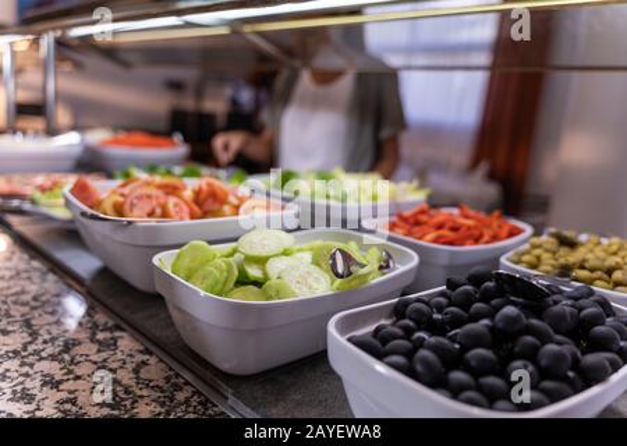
Question: Actual length of the cucumber slice at column 265, row 243, please. In cm, please.
Answer: 5

